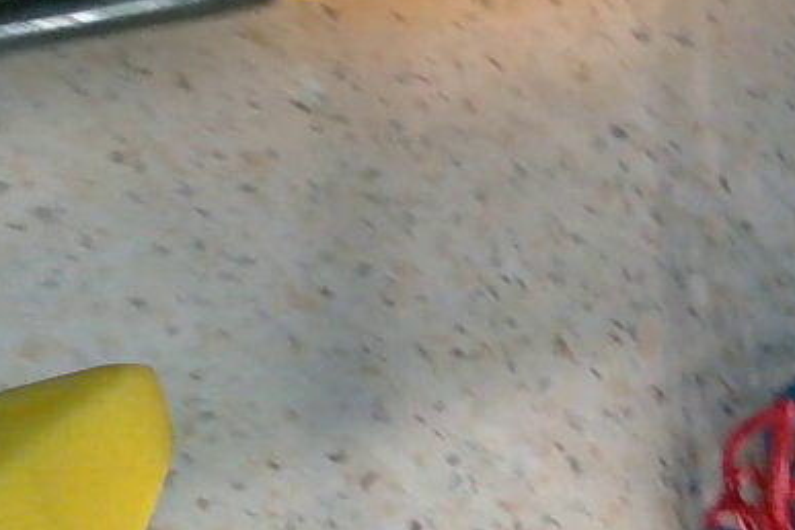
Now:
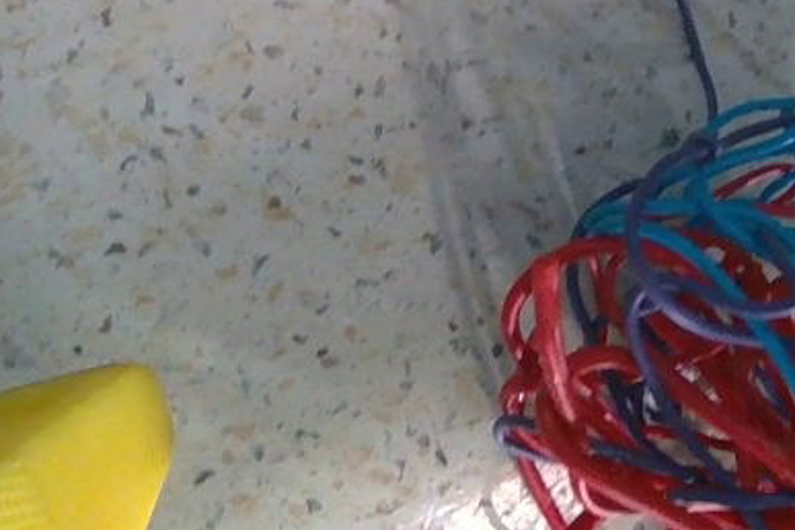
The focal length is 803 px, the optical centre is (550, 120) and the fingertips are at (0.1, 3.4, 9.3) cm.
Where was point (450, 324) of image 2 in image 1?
[661, 459]
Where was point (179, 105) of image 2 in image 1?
[514, 263]
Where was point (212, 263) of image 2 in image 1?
[514, 377]
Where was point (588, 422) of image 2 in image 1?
out of view
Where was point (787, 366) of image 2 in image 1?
out of view
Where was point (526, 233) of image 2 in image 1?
[723, 402]
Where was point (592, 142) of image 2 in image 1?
[775, 344]
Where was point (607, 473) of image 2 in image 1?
out of view
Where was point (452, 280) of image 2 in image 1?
[667, 426]
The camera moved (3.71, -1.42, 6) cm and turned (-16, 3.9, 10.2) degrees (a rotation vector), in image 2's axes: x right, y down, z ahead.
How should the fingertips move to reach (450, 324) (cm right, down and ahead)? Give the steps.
Match in image 1: (661, 459)
Lens distortion: small
Corrected for the turn = (661, 459) rotated by (16, -3.9, -10.2) degrees = (635, 198)
Disparity in x = 635 - 450 = 185 px
Pixels from centre = 635 - 550 = 85 px
Depth = (focal length * move right - pixels from centre * move ahead) / disparity = (803 * 3.71 - 85 * 6) / 185 = (2979.13 - 510) / 185 = 2469.13 / 185 = 13.3 cm
Right of the camera = (x - centre x) * depth / focal length = (450 - 550) * 13.3 / 803 = -1.7 cm
Down from the camera = (y - centre y) * depth / focal length = (324 - 120) * 13.3 / 803 = 3.4 cm
From the fingertips = (right, down, depth) - fingertips = (-1.7, 3.4, 13.3) - (0.1, 3.4, 9.3) = (-1.8, 0.0, 4.0) cm
Between the fingers? no
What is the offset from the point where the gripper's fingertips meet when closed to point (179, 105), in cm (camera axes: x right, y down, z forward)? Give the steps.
Match in image 1: (514, 263)
Lens distortion: small
Corrected for the turn = (514, 263) rotated by (16, -3.9, -10.2) degrees = (465, 47)
Disparity in x = 465 - 179 = 286 px
Pixels from centre = 465 - 550 = -85 px
Depth = (focal length * move right - pixels from centre * move ahead) / disparity = (803 * 3.71 - (-85) * 6) / 286 = (2979.13 - (-510)) / 286 = 3489.13 / 286 = 12.2 cm
Right of the camera = (x - centre x) * depth / focal length = (179 - 550) * 12.2 / 803 = -5.6 cm
Down from the camera = (y - centre y) * depth / focal length = (105 - 120) * 12.2 / 803 = -0.2 cm
From the fingertips = (right, down, depth) - fingertips = (-5.6, -0.2, 12.2) - (0.1, 3.4, 9.3) = (-5.7, -3.6, 2.9) cm
Between the fingers? no
